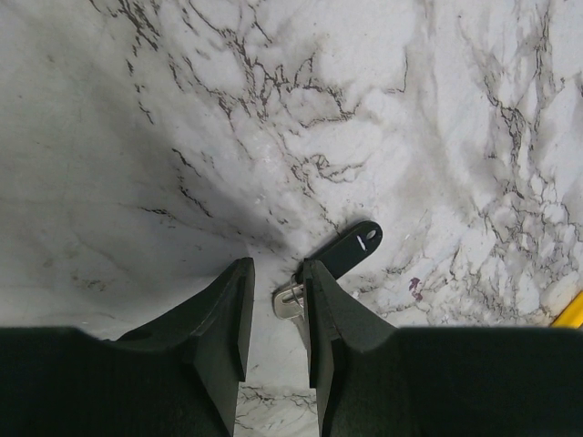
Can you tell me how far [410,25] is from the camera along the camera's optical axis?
0.454ft

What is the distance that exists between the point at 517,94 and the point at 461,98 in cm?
4.3

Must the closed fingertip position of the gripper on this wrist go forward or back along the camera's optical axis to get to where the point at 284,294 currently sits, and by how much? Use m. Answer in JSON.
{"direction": "forward", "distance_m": 0.020}

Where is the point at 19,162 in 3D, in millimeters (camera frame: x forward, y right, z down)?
(100, -78, -17)

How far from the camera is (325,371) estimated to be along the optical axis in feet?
0.286

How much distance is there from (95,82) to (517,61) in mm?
188

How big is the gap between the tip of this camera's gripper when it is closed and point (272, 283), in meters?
0.018

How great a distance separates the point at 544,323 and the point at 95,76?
0.435m

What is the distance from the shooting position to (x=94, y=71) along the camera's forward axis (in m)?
0.098

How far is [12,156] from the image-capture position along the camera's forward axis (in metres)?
0.098

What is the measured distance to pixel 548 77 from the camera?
19.2 cm

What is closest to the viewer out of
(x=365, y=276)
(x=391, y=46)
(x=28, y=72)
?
(x=28, y=72)

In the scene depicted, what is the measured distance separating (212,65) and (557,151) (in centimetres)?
23.1

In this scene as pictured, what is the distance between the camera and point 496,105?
0.182 m

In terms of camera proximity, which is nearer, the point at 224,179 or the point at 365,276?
the point at 224,179

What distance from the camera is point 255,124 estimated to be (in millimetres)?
127

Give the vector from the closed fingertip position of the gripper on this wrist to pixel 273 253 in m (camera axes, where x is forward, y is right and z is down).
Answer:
(0.008, -0.002, -0.005)

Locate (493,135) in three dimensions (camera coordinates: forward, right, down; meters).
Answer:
(0.192, 0.108, -0.048)

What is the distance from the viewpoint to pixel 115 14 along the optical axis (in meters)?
0.095

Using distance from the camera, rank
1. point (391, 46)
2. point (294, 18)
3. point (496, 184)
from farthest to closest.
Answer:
1. point (496, 184)
2. point (391, 46)
3. point (294, 18)

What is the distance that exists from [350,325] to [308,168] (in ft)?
0.259

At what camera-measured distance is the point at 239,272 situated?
0.424 feet

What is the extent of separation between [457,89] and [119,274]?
0.541 ft

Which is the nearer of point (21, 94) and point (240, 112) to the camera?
point (21, 94)

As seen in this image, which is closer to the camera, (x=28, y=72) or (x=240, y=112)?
(x=28, y=72)

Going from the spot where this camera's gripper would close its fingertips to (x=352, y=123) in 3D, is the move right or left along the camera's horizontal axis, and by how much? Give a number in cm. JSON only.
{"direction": "right", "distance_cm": 3.1}

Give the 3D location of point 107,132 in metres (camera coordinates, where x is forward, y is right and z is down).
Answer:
(0.107, -0.056, -0.027)
